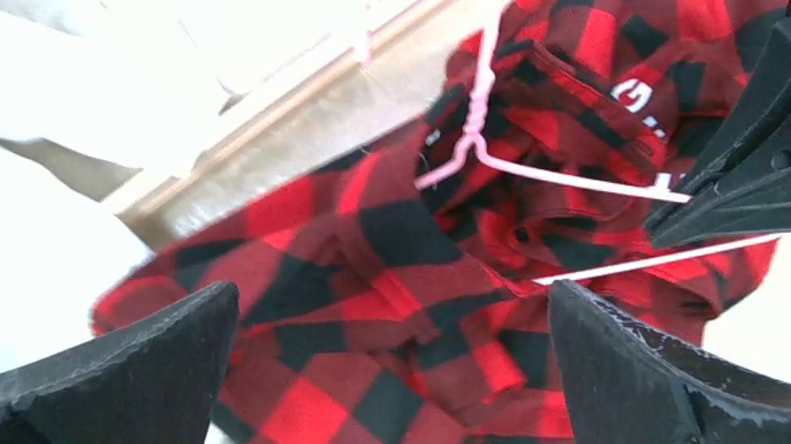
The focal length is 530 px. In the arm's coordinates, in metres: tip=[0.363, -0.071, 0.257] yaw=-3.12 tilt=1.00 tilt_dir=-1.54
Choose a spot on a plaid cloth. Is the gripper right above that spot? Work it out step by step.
Plaid cloth: at (392, 396)
Where the gripper would land: (403, 294)
Gap right in the image ≈ -0.009 m
Gap up in the image ≈ -0.062 m
Image right, in the arm's axes = (cos(yaw), sin(yaw)) = (cos(-3.12), sin(-3.12)) = (-1.000, -0.022)
Image up, in the arm's axes = (-sin(yaw), cos(yaw)) = (0.022, -1.000)
Move = gap right · image right + gap up · image up = -0.009 · (-1.000, -0.022) + (-0.062) · (0.022, -1.000) = (0.008, 0.062) m
Target = tip + move = (0.363, -0.071) + (0.008, 0.062) = (0.371, -0.009) m
Length of the move = √(0.008² + 0.062²) = 0.063 m
Lined up (within 0.02 m)? 0.063 ≥ 0.02, so no
